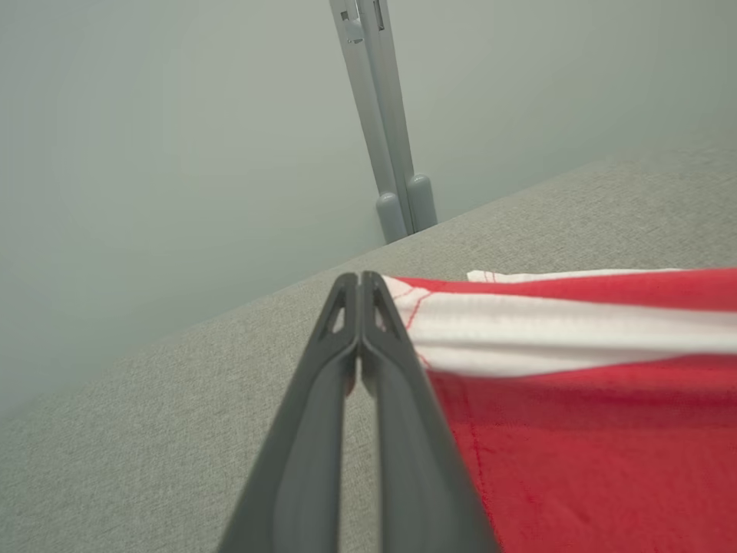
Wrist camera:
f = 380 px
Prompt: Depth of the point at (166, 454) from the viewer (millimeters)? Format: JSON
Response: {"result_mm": 219}

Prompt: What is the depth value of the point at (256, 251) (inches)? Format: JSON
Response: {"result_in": 22.9}

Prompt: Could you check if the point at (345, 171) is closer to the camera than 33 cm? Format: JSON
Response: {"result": false}

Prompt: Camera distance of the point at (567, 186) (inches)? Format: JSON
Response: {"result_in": 13.6}

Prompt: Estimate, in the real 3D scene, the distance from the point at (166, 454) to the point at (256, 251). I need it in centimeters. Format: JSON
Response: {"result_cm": 39.6}

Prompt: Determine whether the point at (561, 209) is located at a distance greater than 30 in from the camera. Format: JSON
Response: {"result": false}

